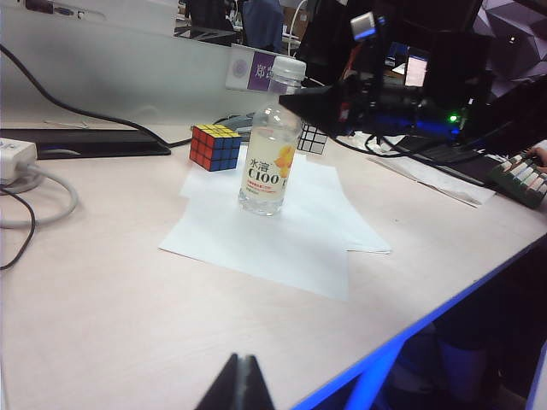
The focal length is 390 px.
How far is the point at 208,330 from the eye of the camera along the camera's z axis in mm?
325

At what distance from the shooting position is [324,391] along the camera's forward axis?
306mm

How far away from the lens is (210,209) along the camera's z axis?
510 mm

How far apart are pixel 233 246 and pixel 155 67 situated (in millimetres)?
439

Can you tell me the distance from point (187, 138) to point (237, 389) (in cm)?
68.4

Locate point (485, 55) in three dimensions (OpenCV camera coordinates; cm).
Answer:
(20.6, -15.2, 39.4)

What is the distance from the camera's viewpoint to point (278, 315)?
0.363 meters

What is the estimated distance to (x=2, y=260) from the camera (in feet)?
1.102

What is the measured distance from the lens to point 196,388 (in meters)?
0.275

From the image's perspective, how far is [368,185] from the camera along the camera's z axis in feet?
2.470

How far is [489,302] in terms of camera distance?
0.965 metres

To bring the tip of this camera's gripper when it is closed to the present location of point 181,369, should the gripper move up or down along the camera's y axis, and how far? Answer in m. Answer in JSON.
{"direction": "down", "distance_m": 0.082}

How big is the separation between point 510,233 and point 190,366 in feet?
2.122

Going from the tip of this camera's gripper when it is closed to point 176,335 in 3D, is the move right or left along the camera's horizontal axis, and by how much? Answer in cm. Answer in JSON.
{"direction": "left", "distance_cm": 7.4}

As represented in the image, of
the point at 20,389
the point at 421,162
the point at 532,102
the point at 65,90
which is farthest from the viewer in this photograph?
the point at 421,162

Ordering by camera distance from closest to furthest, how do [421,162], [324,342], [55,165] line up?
[324,342]
[55,165]
[421,162]

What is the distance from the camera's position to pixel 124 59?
2.211ft

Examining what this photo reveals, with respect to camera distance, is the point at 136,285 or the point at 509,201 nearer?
the point at 136,285

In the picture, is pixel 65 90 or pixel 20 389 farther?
pixel 65 90

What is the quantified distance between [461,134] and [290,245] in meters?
0.230

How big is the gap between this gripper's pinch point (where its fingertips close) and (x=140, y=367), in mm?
219

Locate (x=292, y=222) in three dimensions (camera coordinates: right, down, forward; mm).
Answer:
(17, 23, 536)

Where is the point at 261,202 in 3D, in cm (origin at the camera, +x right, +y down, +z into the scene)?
(-2.5, -0.4, 52.2)

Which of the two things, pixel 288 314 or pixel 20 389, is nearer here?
pixel 20 389

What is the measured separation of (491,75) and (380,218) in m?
0.275

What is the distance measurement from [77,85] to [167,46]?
0.563ft

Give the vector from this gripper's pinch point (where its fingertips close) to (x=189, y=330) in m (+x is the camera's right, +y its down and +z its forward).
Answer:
(-0.066, 0.065, 0.225)
